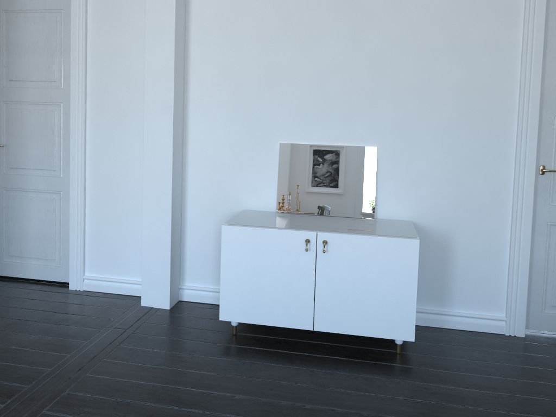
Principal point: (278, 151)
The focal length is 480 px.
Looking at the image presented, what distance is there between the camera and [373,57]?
333 centimetres

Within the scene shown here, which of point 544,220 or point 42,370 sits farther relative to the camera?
point 544,220

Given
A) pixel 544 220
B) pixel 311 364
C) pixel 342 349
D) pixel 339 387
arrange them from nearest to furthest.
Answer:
pixel 339 387 → pixel 311 364 → pixel 342 349 → pixel 544 220

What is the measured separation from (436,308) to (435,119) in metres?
1.31

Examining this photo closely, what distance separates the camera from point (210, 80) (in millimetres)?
3550

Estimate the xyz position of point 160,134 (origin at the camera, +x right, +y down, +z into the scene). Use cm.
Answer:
(-84, -12, 343)

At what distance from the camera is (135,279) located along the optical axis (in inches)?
147

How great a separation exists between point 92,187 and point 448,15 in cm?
293

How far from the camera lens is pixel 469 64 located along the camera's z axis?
3214 mm

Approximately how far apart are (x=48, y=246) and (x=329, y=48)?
2767mm

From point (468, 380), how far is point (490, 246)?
0.95 metres

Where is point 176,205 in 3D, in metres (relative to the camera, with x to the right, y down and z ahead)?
(-0.75, 0.40, 3.54)

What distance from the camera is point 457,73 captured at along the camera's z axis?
3230 mm

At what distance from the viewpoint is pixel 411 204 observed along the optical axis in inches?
131

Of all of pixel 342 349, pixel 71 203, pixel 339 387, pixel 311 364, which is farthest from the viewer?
pixel 71 203

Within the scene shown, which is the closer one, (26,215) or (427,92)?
(427,92)

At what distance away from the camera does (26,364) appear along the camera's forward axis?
105 inches

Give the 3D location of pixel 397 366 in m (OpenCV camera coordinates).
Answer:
(0.69, 1.24, 2.76)

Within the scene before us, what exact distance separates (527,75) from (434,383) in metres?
2.00

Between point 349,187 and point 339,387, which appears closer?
point 339,387

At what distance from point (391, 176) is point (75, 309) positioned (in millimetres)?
2449

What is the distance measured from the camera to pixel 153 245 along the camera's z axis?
11.4 ft

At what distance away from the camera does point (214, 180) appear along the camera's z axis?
359cm
